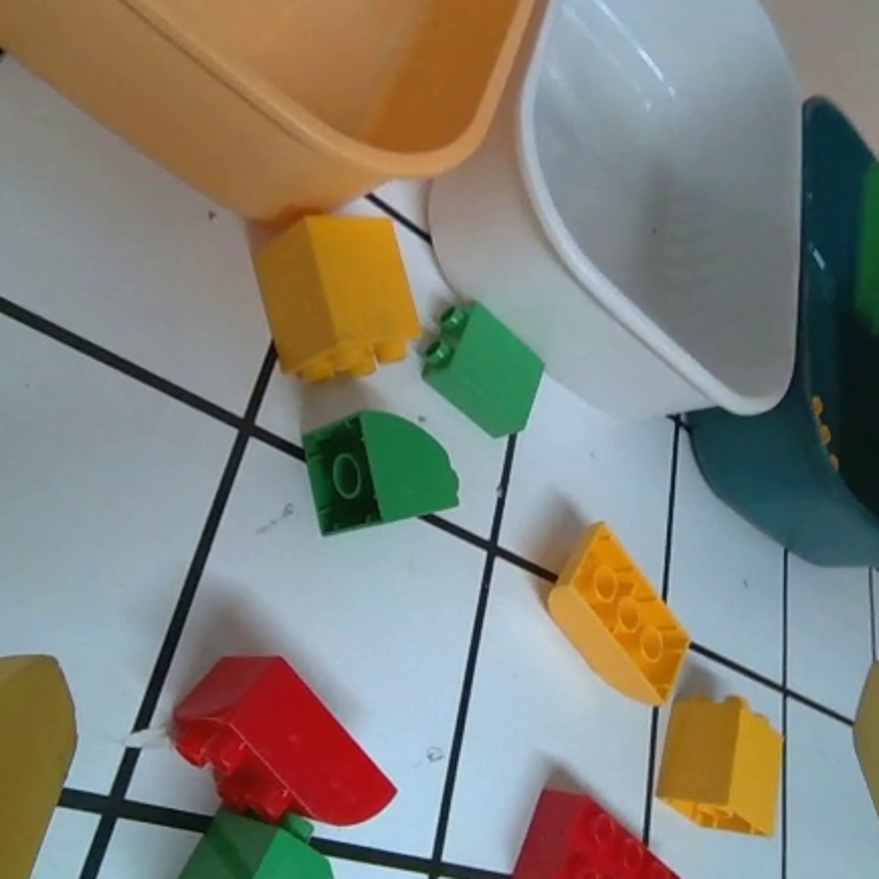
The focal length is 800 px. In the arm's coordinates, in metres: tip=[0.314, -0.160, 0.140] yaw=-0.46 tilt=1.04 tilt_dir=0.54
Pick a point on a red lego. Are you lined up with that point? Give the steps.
Red lego: pixel (251, 724)
Going straight down, the gripper lands at: (81, 697)
Gap right in the image ≈ 0.027 m
Gap up in the image ≈ -0.005 m
Image right, in the arm's axes = (cos(yaw), sin(yaw)) = (cos(-0.46), sin(-0.46)) = (0.896, -0.444)
Image up, in the arm's axes = (-sin(yaw), cos(yaw)) = (0.444, 0.896)
Move = gap right * image right + gap up * image up = 0.027 * (0.896, -0.444) + (-0.005) * (0.444, 0.896) = (0.022, -0.016) m
New position = tip + move = (0.314, -0.160) + (0.022, -0.016) = (0.336, -0.176) m
Distance to move = sqrt(0.022^2 + (-0.016)^2) = 0.027 m
Lined up (within 0.02 m)? 0.027 >= 0.02, so no
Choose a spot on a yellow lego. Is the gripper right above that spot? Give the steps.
Yellow lego: pixel (603, 603)
Going straight down, the gripper lands at: (81, 697)
Gap right in the image ≈ 0.164 m
Gap up in the image ≈ 0.032 m
Image right, in the arm's axes = (cos(yaw), sin(yaw)) = (cos(-0.46), sin(-0.46)) = (0.896, -0.444)
Image up, in the arm's axes = (-sin(yaw), cos(yaw)) = (0.444, 0.896)
Move = gap right * image right + gap up * image up = 0.164 * (0.896, -0.444) + 0.032 * (0.444, 0.896) = (0.161, -0.044) m
New position = tip + move = (0.314, -0.160) + (0.161, -0.044) = (0.475, -0.204) m
Distance to move = sqrt(0.161^2 + (-0.044)^2) = 0.167 m
Lined up (within 0.02 m)? 0.167 >= 0.02, so no
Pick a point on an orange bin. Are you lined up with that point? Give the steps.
Orange bin: pixel (302, 63)
Going straight down, the gripper lands at: (81, 697)
Gap right in the image ≈ 0.037 m
Gap up in the image ≈ 0.204 m
Image right, in the arm's axes = (cos(yaw), sin(yaw)) = (cos(-0.46), sin(-0.46)) = (0.896, -0.444)
Image up, in the arm's axes = (-sin(yaw), cos(yaw)) = (0.444, 0.896)
Move = gap right * image right + gap up * image up = 0.037 * (0.896, -0.444) + 0.204 * (0.444, 0.896) = (0.124, 0.166) m
New position = tip + move = (0.314, -0.160) + (0.124, 0.166) = (0.438, 0.006) m
Distance to move = sqrt(0.124^2 + 0.166^2) = 0.207 m
Lined up (within 0.02 m)? 0.207 >= 0.02, so no
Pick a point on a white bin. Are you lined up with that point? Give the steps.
White bin: pixel (621, 219)
Going straight down, the gripper lands at: (81, 697)
Gap right in the image ≈ 0.213 m
Gap up in the image ≈ 0.218 m
Image right, in the arm's axes = (cos(yaw), sin(yaw)) = (cos(-0.46), sin(-0.46)) = (0.896, -0.444)
Image up, in the arm's axes = (-sin(yaw), cos(yaw)) = (0.444, 0.896)
Move = gap right * image right + gap up * image up = 0.213 * (0.896, -0.444) + 0.218 * (0.444, 0.896) = (0.288, 0.101) m
New position = tip + move = (0.314, -0.160) + (0.288, 0.101) = (0.602, -0.059) m
Distance to move = sqrt(0.288^2 + 0.101^2) = 0.305 m
Lined up (within 0.02 m)? 0.305 >= 0.02, so no
